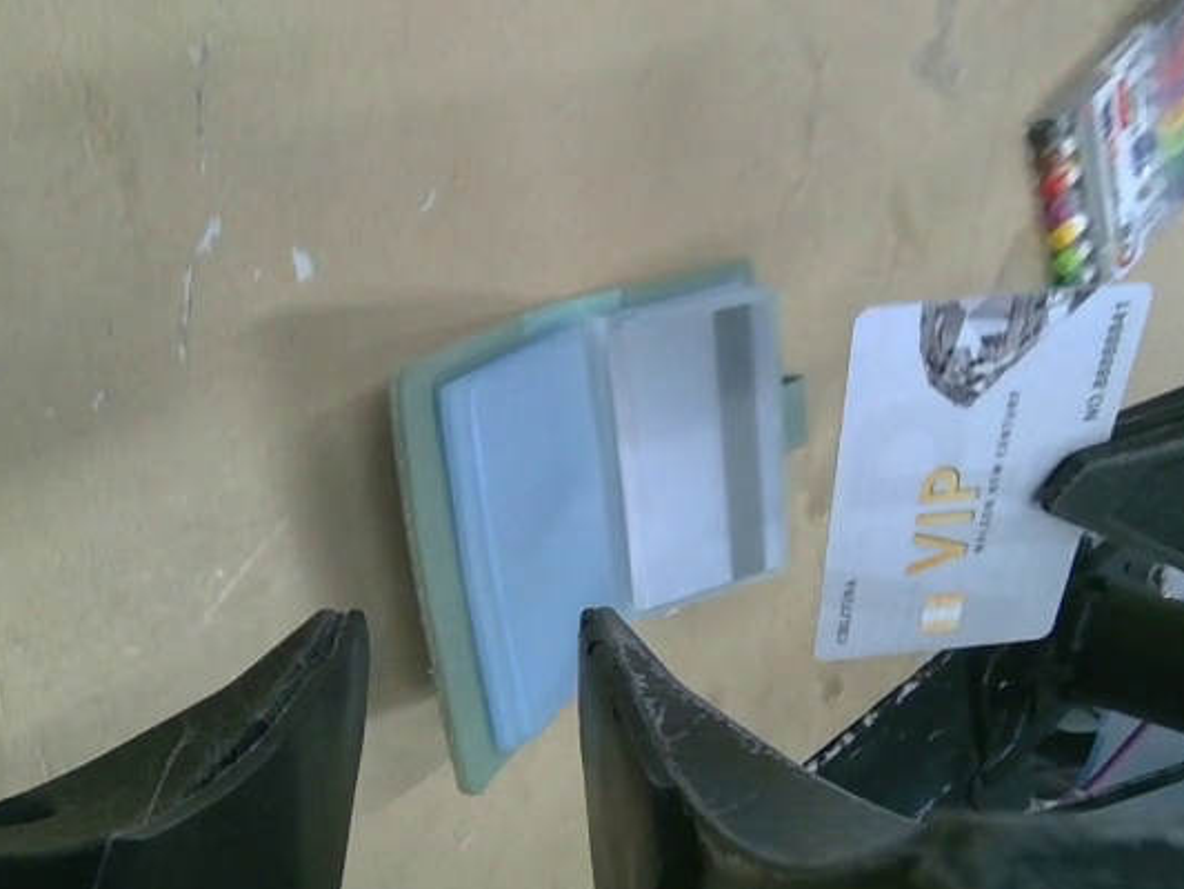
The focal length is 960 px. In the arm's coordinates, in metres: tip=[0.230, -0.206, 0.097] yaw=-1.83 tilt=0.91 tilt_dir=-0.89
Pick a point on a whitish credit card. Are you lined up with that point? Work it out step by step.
Whitish credit card: at (987, 376)
Spot straight below the gripper: (251, 535)
Error right in the picture ≈ 0.093 m
Error up in the picture ≈ 0.038 m
Picture right, in the arm's axes = (cos(yaw), sin(yaw)) = (cos(-1.83), sin(-1.83)) = (-0.256, -0.967)
Picture up, in the arm's axes = (-sin(yaw), cos(yaw)) = (0.967, -0.256)
Move = error right · picture right + error up · picture up = 0.093 · (-0.256, -0.967) + 0.038 · (0.967, -0.256) = (0.013, -0.100) m
Goal = tip + move = (0.230, -0.206) + (0.013, -0.100) = (0.243, -0.306) m
Distance to move = √(0.013² + (-0.100)²) = 0.101 m
Lined up (within 0.02 m)? 0.101 ≥ 0.02, so no
